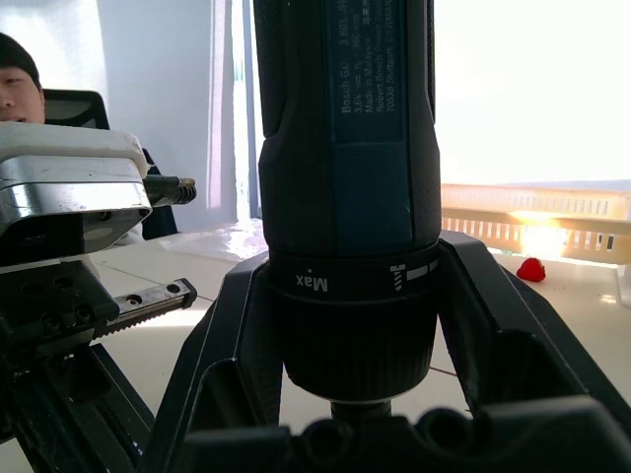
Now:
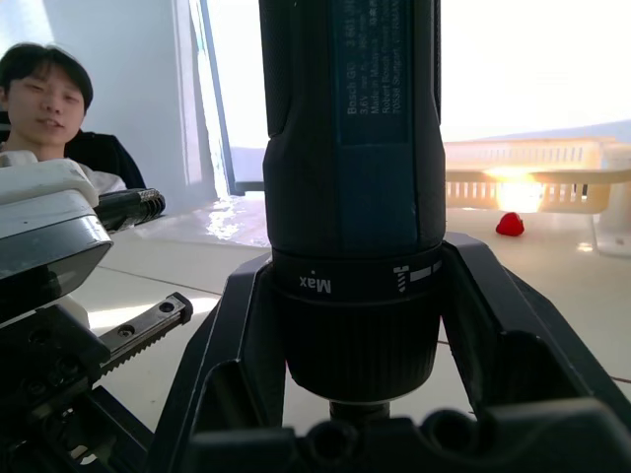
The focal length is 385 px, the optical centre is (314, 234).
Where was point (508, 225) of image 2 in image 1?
[529, 270]
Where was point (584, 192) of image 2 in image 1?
[609, 245]
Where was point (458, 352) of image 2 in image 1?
on the gripper
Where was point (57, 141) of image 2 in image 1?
hidden
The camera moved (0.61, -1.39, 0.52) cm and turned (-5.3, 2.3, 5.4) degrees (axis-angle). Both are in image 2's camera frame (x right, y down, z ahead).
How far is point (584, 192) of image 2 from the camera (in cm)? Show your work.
Same point in image 1: (609, 245)
Lens distortion: too large to triangulate
Depth by eye ≈ 43.2 cm
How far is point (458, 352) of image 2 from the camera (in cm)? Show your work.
Same point in image 1: it moves with the camera, so can't triangulate
Depth by eye ≈ 7.8 cm
